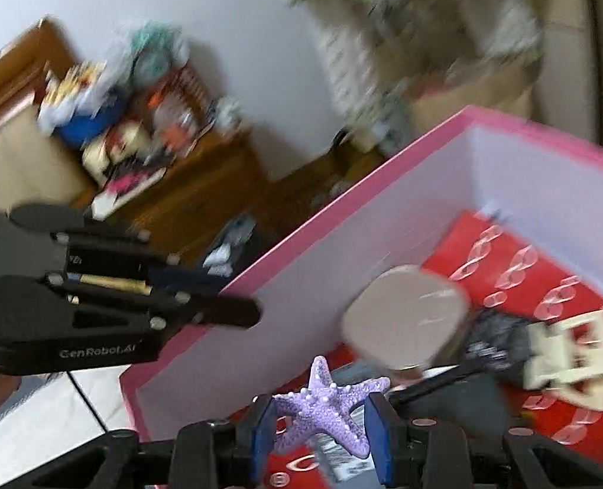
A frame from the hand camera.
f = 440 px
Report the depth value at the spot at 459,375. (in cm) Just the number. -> 21.4
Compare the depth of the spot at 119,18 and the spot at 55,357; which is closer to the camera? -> spot at 55,357
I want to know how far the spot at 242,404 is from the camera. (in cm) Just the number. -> 28.3
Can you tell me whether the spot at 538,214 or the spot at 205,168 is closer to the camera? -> spot at 538,214
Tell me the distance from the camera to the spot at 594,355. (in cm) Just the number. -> 19.0
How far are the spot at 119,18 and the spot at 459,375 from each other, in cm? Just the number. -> 139.3
